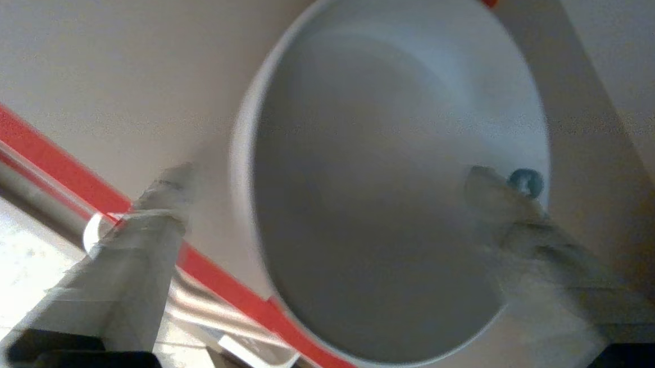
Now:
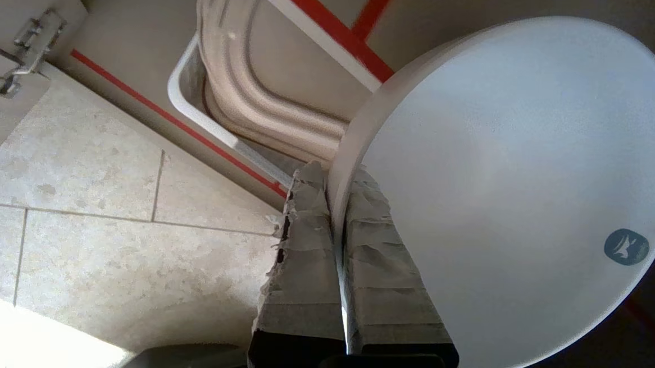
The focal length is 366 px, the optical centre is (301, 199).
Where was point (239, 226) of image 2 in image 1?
[167, 338]
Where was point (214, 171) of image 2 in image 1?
hidden
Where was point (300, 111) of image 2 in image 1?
[222, 307]
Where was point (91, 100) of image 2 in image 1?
[3, 210]
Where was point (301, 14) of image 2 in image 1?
[208, 288]
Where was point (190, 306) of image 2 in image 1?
out of view
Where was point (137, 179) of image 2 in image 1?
[53, 285]
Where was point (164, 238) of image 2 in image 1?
hidden
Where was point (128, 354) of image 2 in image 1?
out of view
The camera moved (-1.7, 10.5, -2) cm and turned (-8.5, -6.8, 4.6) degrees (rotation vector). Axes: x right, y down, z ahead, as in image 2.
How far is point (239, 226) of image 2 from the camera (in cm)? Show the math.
Match in image 1: (167, 338)
Lens distortion: small
With the camera's turn undone = (167, 338) rotated by (8.5, 6.8, -4.6) degrees = (228, 283)
Parallax in y = 283 − 226 = 57 px
Pixels from centre = 283 − 199 = 84 px
Depth = (focal length × move down − pixels from centre × move ahead) ÷ parallax = (366 × 10.5 − 84 × (-2)) ÷ 57 = (3843 − (-168)) ÷ 57 = 4011 ÷ 57 = 70.4 cm
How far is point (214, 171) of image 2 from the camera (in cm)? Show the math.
Match in image 1: hidden, so can't triangulate
Estimated depth ≈ 55.1 cm
